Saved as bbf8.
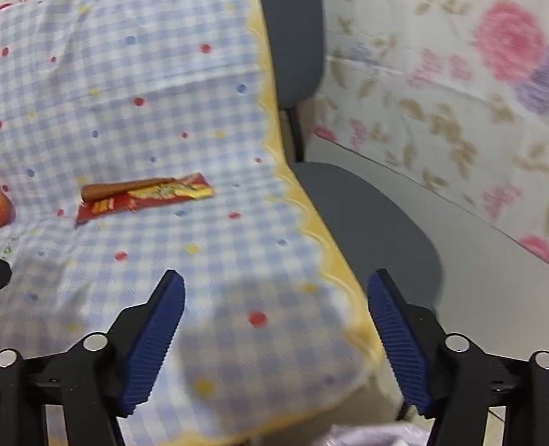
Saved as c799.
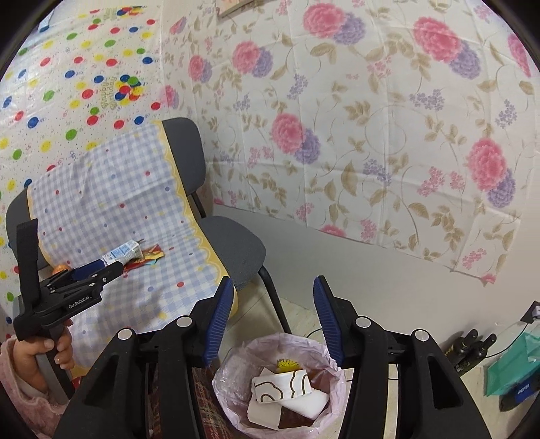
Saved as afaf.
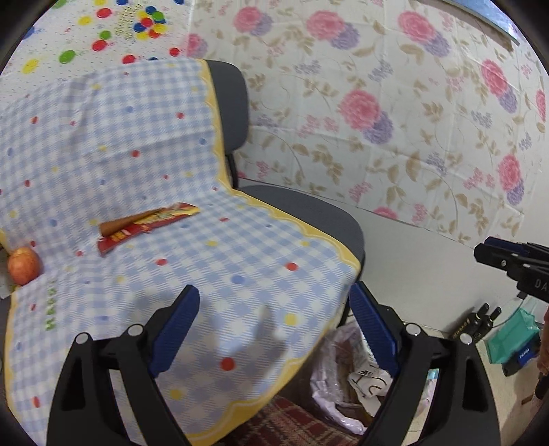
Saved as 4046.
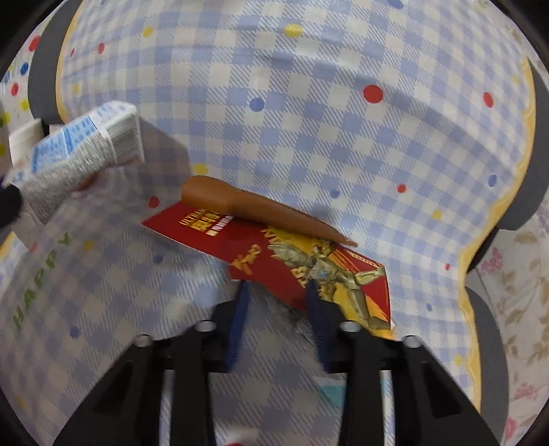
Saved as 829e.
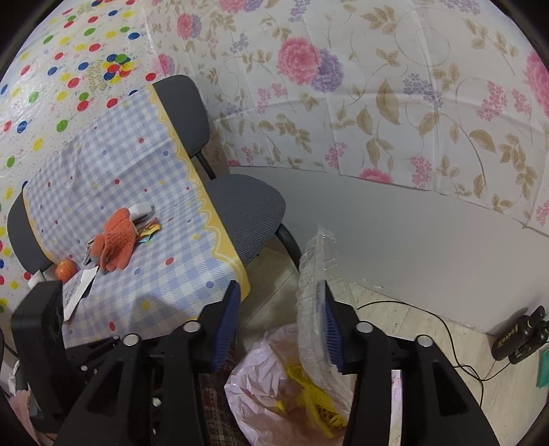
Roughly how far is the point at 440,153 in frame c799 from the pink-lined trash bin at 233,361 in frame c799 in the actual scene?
Close to 63.4 cm.
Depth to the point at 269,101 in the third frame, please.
Depth: 53.6 cm.
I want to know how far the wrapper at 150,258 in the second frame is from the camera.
That's 45.0 cm.
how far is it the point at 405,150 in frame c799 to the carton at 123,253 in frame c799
The distance is about 69.8 cm.
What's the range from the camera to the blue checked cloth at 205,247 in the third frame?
29.9 cm or so.
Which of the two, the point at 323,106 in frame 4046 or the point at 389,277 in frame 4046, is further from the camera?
My answer is the point at 389,277 in frame 4046.
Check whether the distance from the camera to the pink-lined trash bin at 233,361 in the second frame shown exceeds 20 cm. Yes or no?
yes
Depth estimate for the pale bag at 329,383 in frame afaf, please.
28.5 cm from the camera.
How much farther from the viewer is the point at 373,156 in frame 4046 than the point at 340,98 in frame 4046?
The gap is 2.8 cm.
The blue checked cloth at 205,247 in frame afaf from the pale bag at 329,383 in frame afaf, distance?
My estimate is 30.9 cm.
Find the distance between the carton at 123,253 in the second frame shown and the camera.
I'd say 42.8 cm.
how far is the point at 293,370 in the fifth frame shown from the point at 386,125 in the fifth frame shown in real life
Best guess: 49.2 cm.
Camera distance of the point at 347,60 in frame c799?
I'd say 31.1 cm.
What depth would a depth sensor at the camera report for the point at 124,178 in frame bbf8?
Looks like 50.0 cm.
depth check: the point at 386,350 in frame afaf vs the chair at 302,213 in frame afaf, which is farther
The more distant is the chair at 302,213 in frame afaf.
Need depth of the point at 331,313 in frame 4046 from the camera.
I'd estimate 8.9 cm.
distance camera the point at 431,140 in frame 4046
12.7 cm, roughly.
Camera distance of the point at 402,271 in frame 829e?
About 48.6 cm.
